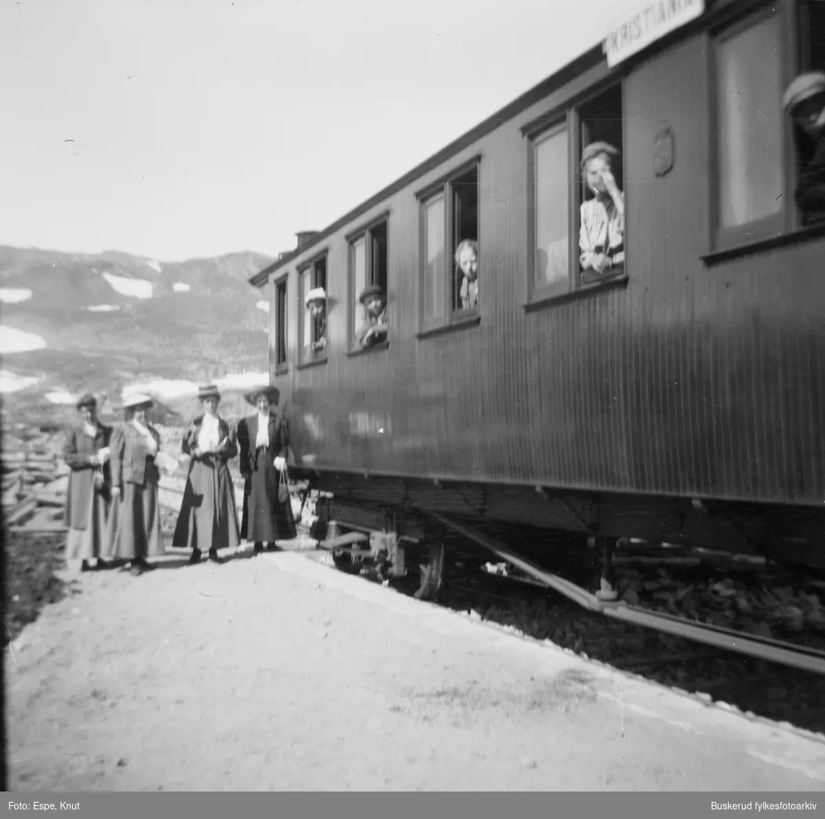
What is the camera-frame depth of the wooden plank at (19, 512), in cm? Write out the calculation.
Opposite edges: (33, 498), (8, 525)
Physical size across the view ≈ 22.1 cm
Size in the image = sqrt((33 - 8)^2 + (525 - 498)^2) = 37 px
Focal length ≈ 830 px
Depth = focal length * physical size / size in the image = 830 * 22.1 / 37 = 495.8 cm
